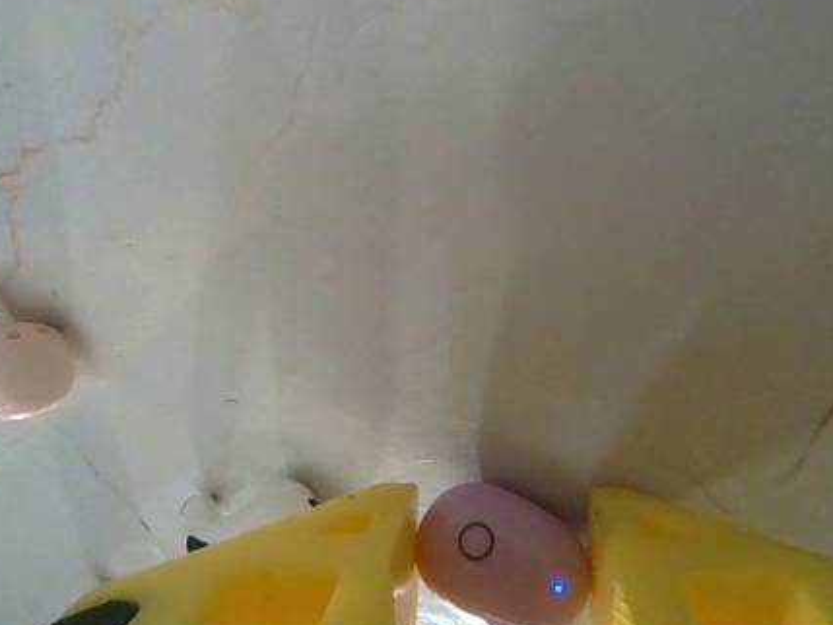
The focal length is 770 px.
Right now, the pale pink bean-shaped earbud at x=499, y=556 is 6 mm from the gripper tips.
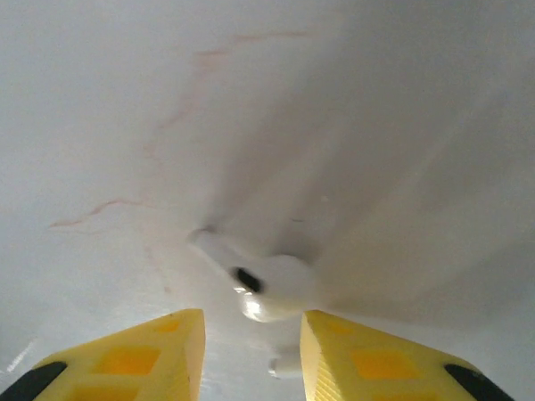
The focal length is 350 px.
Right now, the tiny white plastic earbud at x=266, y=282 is 12 mm from the gripper tips.
